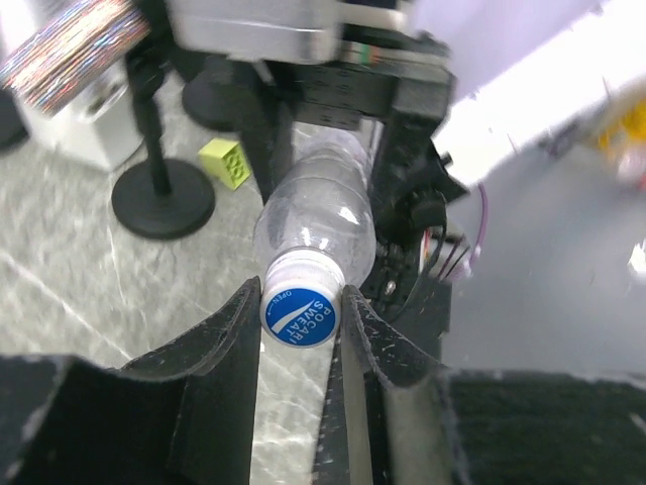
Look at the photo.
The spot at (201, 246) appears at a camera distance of 43.3 cm.
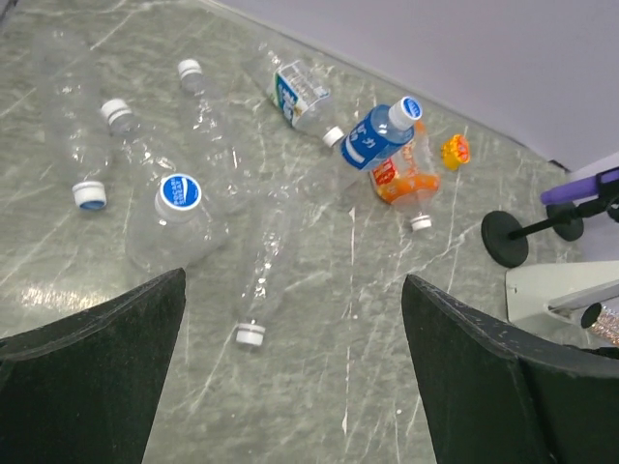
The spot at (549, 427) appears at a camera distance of 6.0 cm.
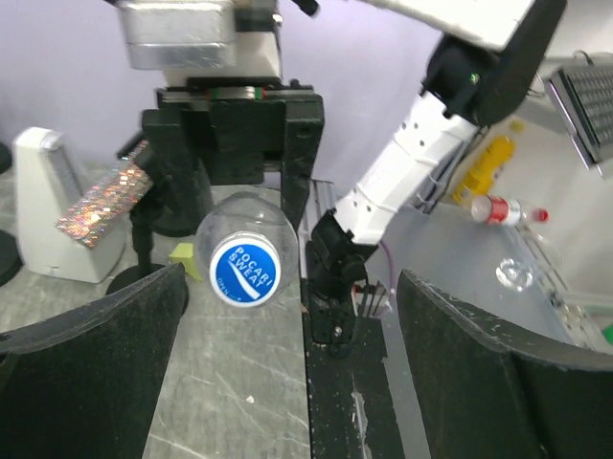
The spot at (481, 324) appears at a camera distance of 8.9 cm.
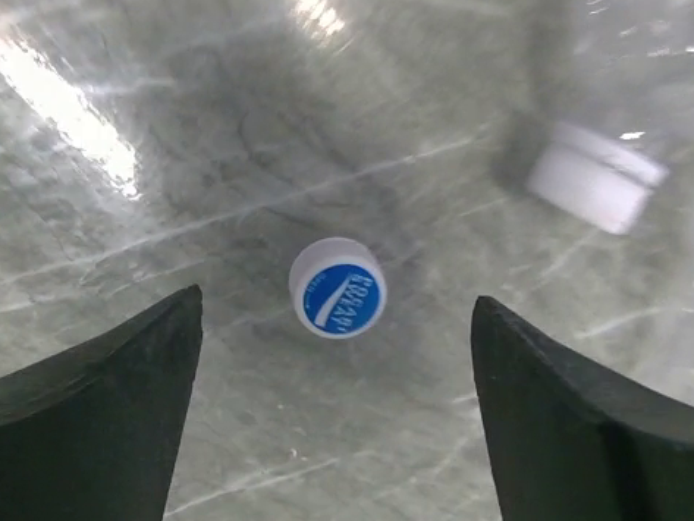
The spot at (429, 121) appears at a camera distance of 17.9 cm.
